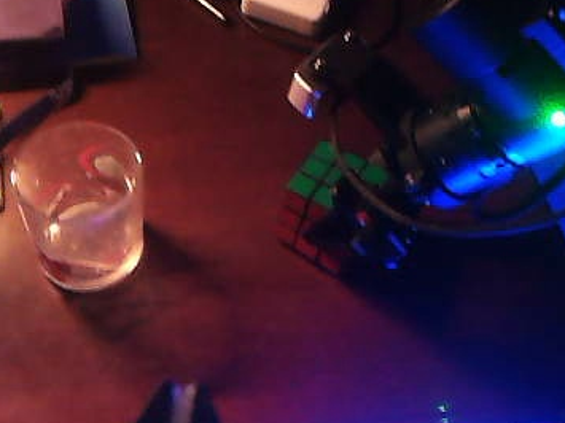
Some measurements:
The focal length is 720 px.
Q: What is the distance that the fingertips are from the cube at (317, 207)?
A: 39.1 cm.
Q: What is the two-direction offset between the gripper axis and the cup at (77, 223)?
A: Left 10.1 cm; down 19.9 cm.
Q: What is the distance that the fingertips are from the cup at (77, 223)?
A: 36.4 cm.
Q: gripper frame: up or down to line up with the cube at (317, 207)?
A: Down.
